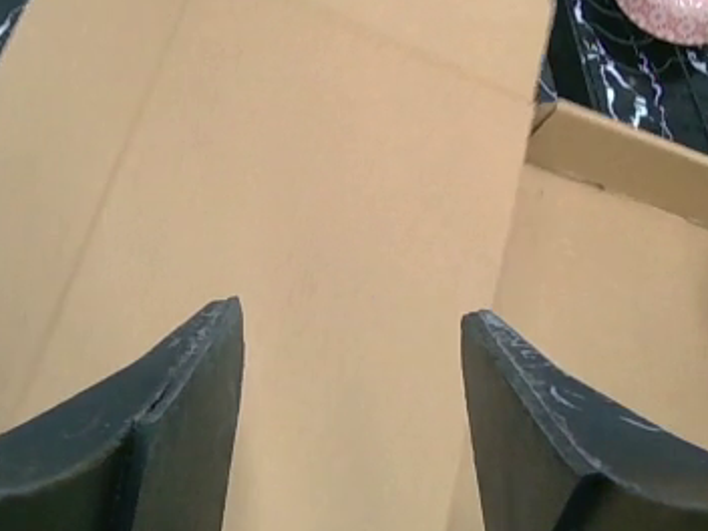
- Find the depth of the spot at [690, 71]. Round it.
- 27 in
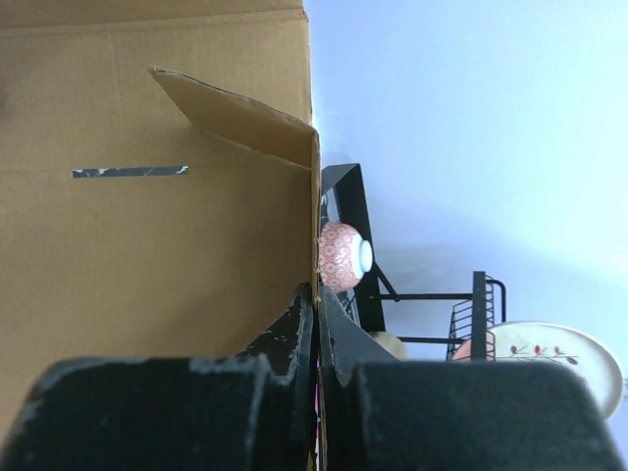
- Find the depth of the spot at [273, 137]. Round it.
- 6 in
